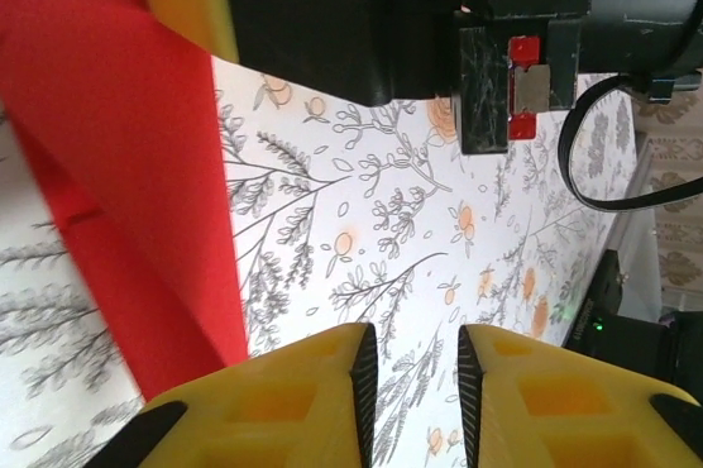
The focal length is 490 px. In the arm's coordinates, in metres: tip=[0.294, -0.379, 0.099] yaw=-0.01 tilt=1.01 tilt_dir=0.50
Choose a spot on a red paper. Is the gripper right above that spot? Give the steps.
Red paper: pixel (108, 94)
Going straight down, the gripper lands at: (194, 284)
Error right in the image ≈ -0.021 m
Error up in the image ≈ 0.052 m
Image right, in the arm's axes = (cos(yaw), sin(yaw)) = (cos(-0.01), sin(-0.01)) = (1.000, -0.010)
Image up, in the arm's axes = (-sin(yaw), cos(yaw)) = (0.010, 1.000)
Move = error right * image right + error up * image up = -0.021 * (1.000, -0.010) + 0.052 * (0.010, 1.000) = (-0.020, 0.052) m
New position = tip + move = (0.294, -0.379) + (-0.020, 0.052) = (0.274, -0.327) m
Distance to move = sqrt((-0.020)^2 + 0.052^2) = 0.056 m
Lined up (within 0.02 m)? 0.056 >= 0.02, so no
